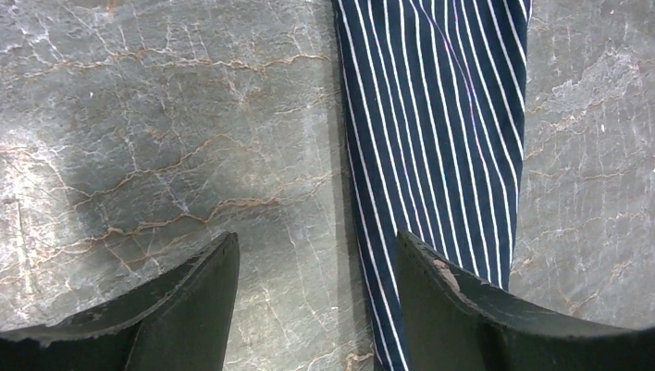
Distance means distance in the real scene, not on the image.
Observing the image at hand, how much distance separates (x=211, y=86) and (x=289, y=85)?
0.104 ft

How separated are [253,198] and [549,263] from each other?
20.4 centimetres

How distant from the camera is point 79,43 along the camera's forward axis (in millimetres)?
130

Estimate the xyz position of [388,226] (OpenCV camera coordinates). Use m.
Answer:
(0.027, 0.019, 0.182)

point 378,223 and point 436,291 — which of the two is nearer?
point 436,291

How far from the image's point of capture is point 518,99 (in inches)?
7.87

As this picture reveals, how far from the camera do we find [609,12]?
0.26 metres

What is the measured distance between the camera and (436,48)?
181mm

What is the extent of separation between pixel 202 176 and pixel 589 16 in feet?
0.84

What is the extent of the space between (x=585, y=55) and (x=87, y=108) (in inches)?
10.95

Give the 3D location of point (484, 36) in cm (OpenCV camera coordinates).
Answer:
(7.5, -7.1, 19.2)

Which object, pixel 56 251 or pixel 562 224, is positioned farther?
pixel 562 224

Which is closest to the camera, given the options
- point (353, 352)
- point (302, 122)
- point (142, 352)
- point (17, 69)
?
point (142, 352)

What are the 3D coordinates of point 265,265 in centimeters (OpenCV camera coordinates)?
(-2.6, 3.4, 16.7)

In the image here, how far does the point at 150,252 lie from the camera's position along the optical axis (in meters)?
0.15

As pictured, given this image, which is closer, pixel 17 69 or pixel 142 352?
pixel 142 352

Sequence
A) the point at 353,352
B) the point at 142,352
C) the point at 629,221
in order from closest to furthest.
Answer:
1. the point at 142,352
2. the point at 353,352
3. the point at 629,221

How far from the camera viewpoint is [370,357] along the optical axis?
0.648ft

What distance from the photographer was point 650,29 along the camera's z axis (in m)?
0.29

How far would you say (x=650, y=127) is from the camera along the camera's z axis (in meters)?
0.30

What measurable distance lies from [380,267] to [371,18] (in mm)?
110

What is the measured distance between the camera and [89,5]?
0.13 metres

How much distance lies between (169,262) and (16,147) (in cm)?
6.2
